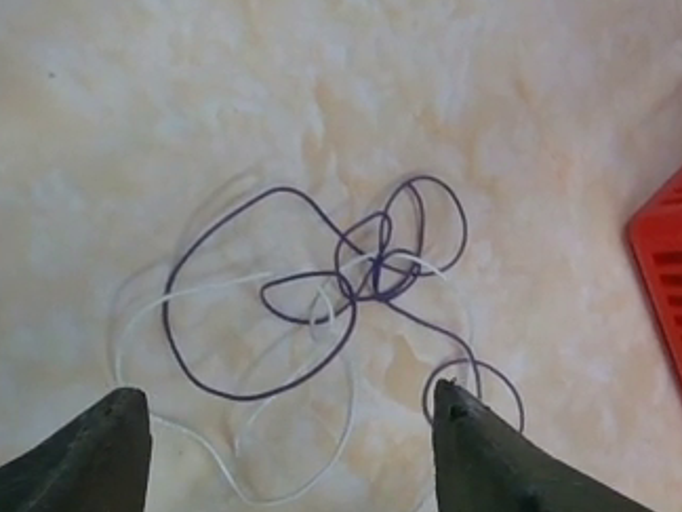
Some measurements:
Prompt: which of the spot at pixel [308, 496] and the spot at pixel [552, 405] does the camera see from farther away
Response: The spot at pixel [552, 405].

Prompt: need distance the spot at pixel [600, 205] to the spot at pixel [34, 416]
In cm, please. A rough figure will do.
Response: 34 centimetres.

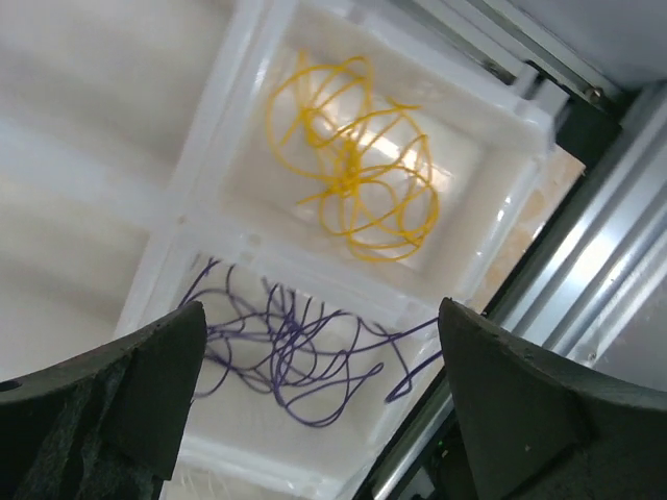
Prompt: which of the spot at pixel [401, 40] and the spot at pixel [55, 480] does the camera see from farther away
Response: The spot at pixel [401, 40].

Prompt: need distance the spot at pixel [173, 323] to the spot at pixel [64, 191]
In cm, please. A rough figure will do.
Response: 12 centimetres.

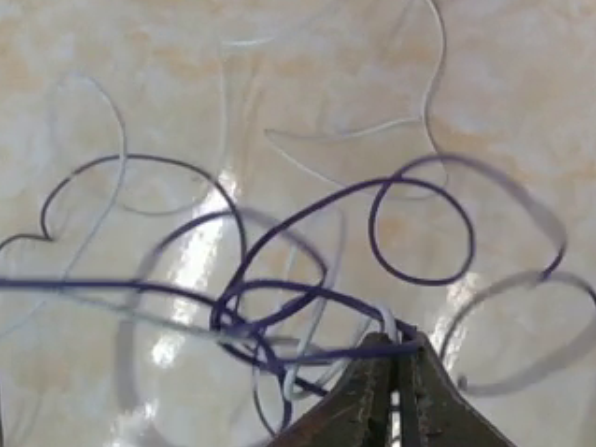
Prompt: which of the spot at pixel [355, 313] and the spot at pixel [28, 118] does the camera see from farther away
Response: The spot at pixel [28, 118].

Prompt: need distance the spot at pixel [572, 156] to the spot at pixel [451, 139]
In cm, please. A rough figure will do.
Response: 5 centimetres.

